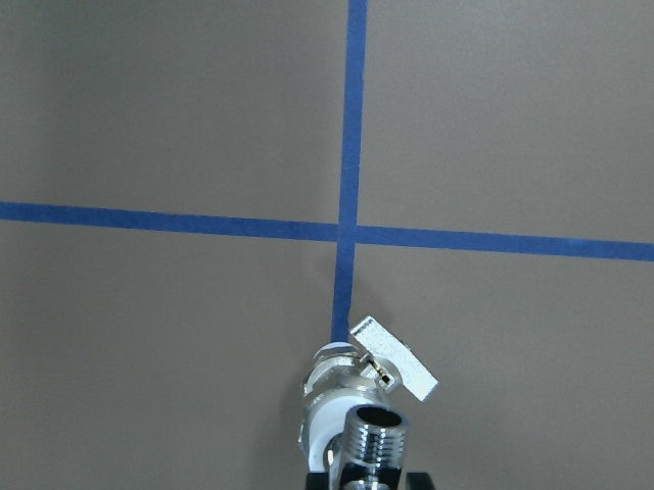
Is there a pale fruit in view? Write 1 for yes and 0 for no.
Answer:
0
At which pixel can you see the chrome threaded pipe, and how far away, in mm?
Answer:
(374, 434), 143 mm
In the actual world, the point at (571, 119) is how far from the point at (170, 371), in mm?
Answer:
around 261 mm
